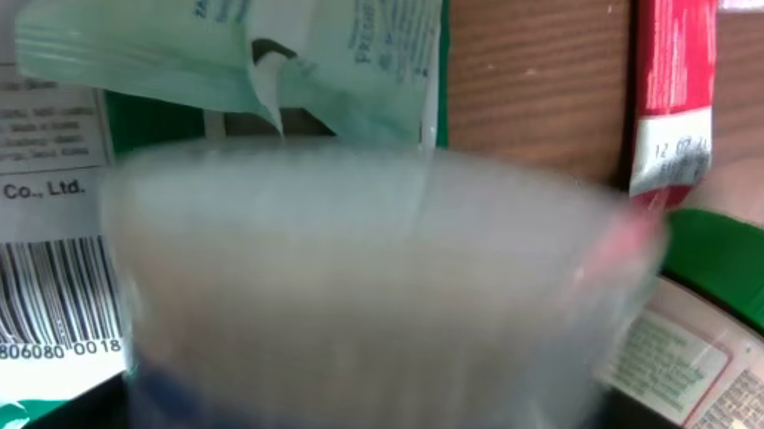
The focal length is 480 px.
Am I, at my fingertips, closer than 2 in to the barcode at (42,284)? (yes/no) no
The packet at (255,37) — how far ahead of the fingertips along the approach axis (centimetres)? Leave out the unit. 2.0
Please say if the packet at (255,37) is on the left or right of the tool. left
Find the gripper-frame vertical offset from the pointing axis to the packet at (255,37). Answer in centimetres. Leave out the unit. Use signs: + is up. 6.5
